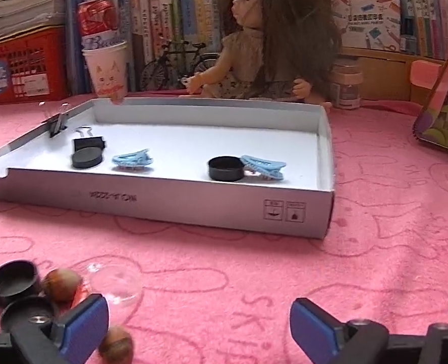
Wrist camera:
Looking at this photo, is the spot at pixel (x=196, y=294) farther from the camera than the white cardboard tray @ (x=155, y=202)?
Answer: No
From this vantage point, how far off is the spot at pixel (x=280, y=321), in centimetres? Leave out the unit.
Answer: 17.9
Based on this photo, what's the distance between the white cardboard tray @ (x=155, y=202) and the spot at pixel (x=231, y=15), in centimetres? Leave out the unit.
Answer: 40.2
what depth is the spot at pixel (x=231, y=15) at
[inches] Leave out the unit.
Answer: 21.5
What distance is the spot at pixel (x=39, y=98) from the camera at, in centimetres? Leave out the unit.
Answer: 68.6
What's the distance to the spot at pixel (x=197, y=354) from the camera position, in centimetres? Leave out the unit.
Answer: 16.1
